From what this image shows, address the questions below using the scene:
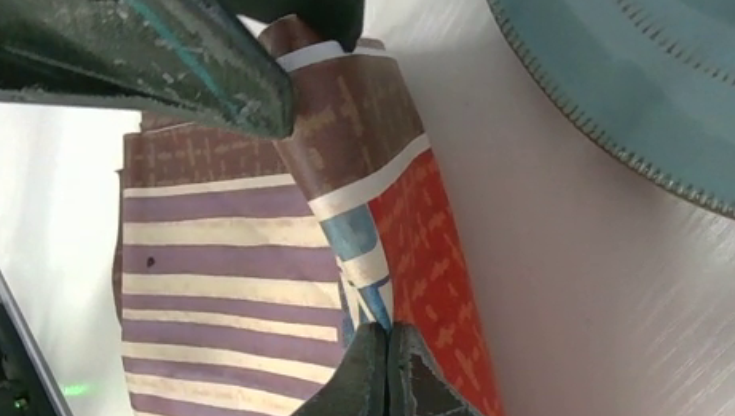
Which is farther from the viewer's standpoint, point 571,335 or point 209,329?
point 209,329

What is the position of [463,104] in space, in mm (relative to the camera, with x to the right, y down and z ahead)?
(31, -33, 225)

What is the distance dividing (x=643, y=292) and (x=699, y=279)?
0.016 meters

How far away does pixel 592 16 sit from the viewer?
0.176 m

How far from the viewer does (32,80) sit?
0.132 m

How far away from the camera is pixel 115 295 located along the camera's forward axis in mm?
388

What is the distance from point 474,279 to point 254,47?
12.7 cm

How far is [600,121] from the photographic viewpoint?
17.1 centimetres

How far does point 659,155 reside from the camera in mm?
161

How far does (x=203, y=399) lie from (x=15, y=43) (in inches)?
9.29

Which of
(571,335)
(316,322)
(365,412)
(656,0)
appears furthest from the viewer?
(316,322)

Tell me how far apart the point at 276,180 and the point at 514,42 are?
5.32 inches

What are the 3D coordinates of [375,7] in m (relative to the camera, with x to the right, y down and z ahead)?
(0.003, -0.071, 0.249)

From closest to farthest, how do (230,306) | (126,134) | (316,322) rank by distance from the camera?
(316,322) → (230,306) → (126,134)

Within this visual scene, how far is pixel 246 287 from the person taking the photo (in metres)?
0.314

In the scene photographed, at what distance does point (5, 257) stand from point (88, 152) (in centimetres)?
18.2

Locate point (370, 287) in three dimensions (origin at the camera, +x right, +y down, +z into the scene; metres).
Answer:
(0.001, 0.017, 0.142)

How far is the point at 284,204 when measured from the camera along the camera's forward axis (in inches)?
11.45

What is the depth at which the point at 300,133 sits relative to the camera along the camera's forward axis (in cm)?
14.0

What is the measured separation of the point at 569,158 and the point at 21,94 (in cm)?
14.0

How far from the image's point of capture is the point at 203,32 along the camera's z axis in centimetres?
11.6

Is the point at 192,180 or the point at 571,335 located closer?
the point at 571,335

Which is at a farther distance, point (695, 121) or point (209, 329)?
point (209, 329)
